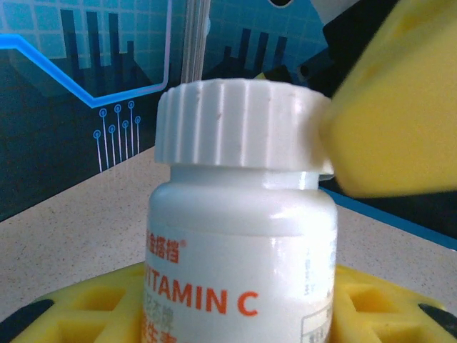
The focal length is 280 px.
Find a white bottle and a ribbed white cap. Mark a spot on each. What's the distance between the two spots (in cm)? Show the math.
White bottle: pixel (241, 221), depth ~ 4.5 cm
Ribbed white cap: pixel (233, 121), depth ~ 4.7 cm
Difference in the image plane ~ 1.7 cm
Depth difference = 4.7 - 4.5 = 0.2 cm
Distance = sqrt(difference in the image plane**2 + depth difference**2) = sqrt(1.7**2 + 0.2**2) = 1.7 cm
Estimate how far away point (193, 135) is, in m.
0.049
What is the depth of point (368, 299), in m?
0.070
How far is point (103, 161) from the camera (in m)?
0.573
